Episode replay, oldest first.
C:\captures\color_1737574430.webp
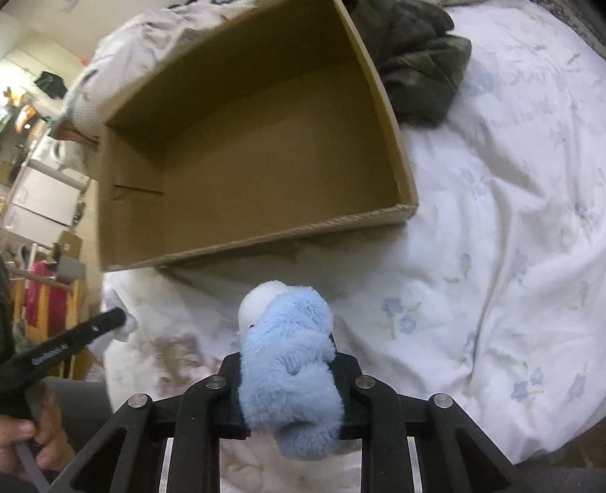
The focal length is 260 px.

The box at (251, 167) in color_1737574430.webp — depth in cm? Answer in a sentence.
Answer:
The camera sees the box at (251, 167) in color_1737574430.webp at a depth of 25.1 centimetres.
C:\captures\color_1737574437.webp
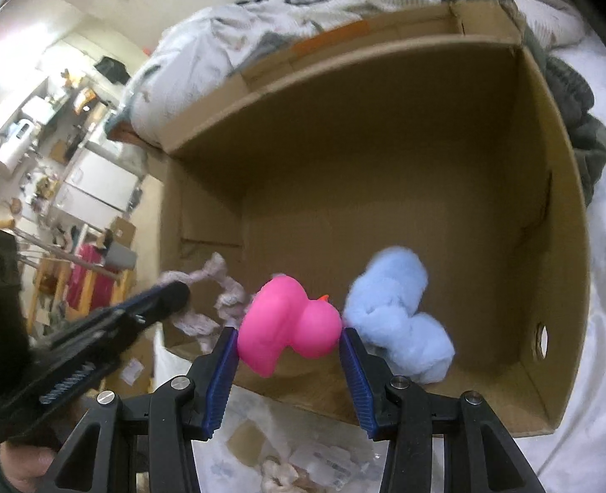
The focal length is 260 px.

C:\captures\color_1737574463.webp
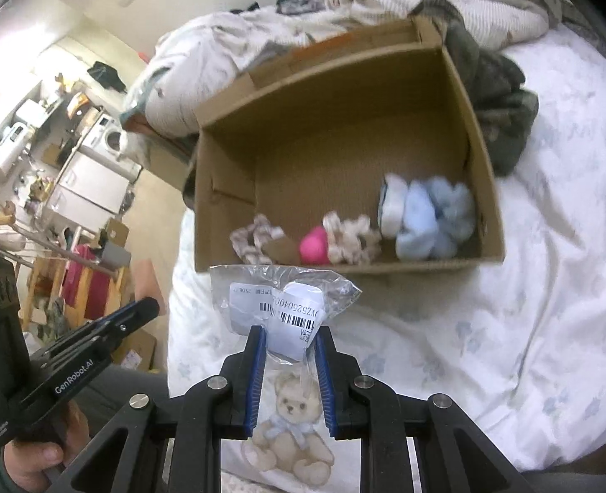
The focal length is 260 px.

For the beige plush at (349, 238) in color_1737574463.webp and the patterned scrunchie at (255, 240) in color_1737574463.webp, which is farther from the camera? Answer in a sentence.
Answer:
Between the beige plush at (349, 238) in color_1737574463.webp and the patterned scrunchie at (255, 240) in color_1737574463.webp, the more distant from the lens is the patterned scrunchie.
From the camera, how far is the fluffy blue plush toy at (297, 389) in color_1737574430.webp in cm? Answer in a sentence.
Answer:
From the lens, the fluffy blue plush toy at (297, 389) in color_1737574430.webp is about 6.7 centimetres away.
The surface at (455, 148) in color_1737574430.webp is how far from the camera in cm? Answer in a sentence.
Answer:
The camera depth at the surface at (455, 148) in color_1737574430.webp is 19.9 centimetres.
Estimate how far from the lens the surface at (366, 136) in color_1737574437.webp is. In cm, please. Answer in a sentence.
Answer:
The camera sees the surface at (366, 136) in color_1737574437.webp at a depth of 19.3 centimetres.
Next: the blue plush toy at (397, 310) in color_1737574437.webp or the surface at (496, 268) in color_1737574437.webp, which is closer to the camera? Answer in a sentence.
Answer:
Comparing the blue plush toy at (397, 310) in color_1737574437.webp and the surface at (496, 268) in color_1737574437.webp, the smaller distance from the camera belongs to the blue plush toy at (397, 310) in color_1737574437.webp.
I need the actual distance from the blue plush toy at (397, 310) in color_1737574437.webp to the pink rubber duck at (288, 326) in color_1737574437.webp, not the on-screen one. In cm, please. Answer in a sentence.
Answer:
The straight-line distance between the blue plush toy at (397, 310) in color_1737574437.webp and the pink rubber duck at (288, 326) in color_1737574437.webp is 5.1 centimetres.
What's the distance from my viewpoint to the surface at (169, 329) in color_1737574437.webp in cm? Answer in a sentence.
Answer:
From where the picture was taken, the surface at (169, 329) in color_1737574437.webp is about 19.5 centimetres away.
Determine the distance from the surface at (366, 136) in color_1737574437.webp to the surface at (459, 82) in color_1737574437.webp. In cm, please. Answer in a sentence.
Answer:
Measured point to point, the surface at (366, 136) in color_1737574437.webp and the surface at (459, 82) in color_1737574437.webp are 9.5 centimetres apart.
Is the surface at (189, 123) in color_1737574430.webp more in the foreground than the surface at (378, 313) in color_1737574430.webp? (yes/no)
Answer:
no
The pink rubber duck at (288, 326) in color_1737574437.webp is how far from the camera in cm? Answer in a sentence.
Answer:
The camera depth at the pink rubber duck at (288, 326) in color_1737574437.webp is 10.2 centimetres.
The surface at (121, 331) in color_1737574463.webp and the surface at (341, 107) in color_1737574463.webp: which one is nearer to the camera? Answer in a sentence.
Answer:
Looking at the surface at (121, 331) in color_1737574463.webp and the surface at (341, 107) in color_1737574463.webp, what sits nearer the lens is the surface at (121, 331) in color_1737574463.webp.
